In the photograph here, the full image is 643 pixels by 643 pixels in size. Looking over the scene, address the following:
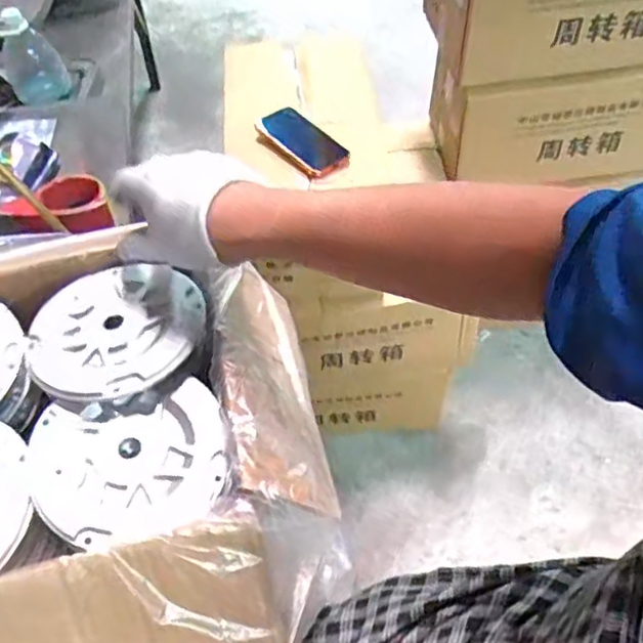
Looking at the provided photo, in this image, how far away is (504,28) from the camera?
3.304 ft

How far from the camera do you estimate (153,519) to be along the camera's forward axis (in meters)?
0.446

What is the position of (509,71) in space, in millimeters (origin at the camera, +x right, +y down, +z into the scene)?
(313, -417, 1094)

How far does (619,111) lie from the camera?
1132mm

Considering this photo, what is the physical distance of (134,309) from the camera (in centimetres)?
51.9

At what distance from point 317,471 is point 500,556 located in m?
0.935

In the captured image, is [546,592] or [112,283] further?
[112,283]

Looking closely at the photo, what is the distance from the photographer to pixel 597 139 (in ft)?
3.839

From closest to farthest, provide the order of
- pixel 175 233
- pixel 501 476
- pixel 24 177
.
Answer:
1. pixel 175 233
2. pixel 24 177
3. pixel 501 476

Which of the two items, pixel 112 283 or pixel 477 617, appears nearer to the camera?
pixel 477 617

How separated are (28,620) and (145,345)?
19.6 centimetres

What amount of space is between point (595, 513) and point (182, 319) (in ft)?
3.616

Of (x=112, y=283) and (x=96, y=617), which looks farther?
(x=112, y=283)

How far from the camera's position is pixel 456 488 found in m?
1.350

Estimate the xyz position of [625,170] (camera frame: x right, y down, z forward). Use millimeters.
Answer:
(566, -281, 1223)

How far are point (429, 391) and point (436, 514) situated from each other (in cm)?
24.8

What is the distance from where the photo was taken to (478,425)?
144.2cm

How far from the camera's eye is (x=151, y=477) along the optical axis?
0.459 metres

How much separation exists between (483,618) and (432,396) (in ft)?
2.990

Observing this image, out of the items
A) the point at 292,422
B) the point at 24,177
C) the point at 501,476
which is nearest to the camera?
the point at 292,422

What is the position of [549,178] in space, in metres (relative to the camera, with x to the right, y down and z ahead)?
(0.432, -0.271, 1.245)

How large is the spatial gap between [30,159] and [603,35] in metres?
0.875

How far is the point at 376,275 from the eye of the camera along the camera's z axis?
1.448ft
